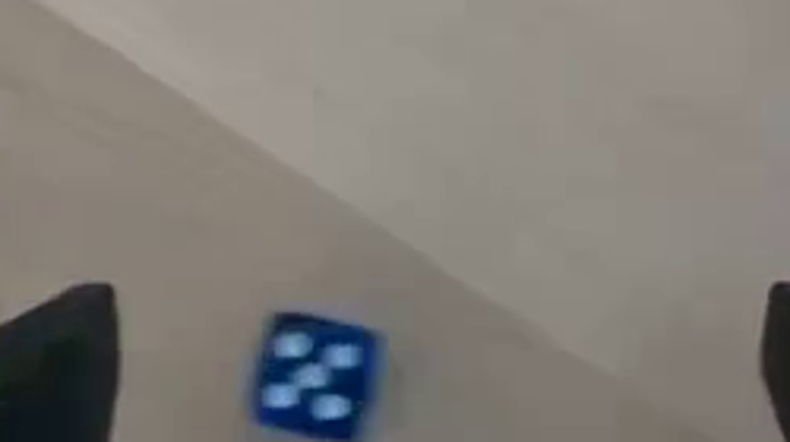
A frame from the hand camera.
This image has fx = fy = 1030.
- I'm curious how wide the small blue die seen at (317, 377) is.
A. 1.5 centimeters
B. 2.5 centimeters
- A. 1.5 centimeters
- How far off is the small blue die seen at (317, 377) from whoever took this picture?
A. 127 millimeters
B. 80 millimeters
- A. 127 millimeters
